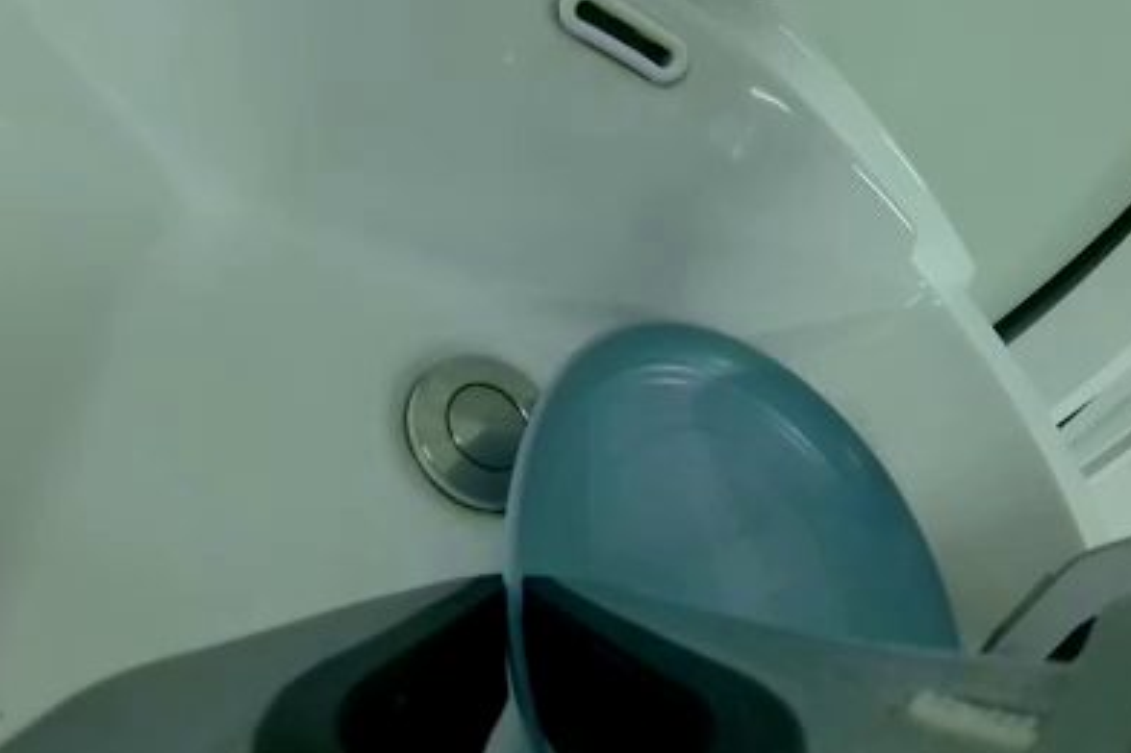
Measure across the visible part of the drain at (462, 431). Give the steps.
Physical size ≈ 5.1 cm
Opposite edges: (444, 491), (485, 358)
Size in pixels = √((485 − 444)² + (491 − 358)²) = 139 px
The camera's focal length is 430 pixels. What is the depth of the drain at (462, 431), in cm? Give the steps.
Depth = focal length × physical size ÷ size in pixels = 430 × 5.1 ÷ 139 = 15.8 cm
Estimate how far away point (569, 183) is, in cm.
16.1
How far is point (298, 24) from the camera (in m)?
0.113
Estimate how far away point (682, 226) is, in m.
0.178
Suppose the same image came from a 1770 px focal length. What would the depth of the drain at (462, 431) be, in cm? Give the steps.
Depth = focal length × physical size ÷ size in pixels = 1770 × 5.1 ÷ 139 = 64.9 cm
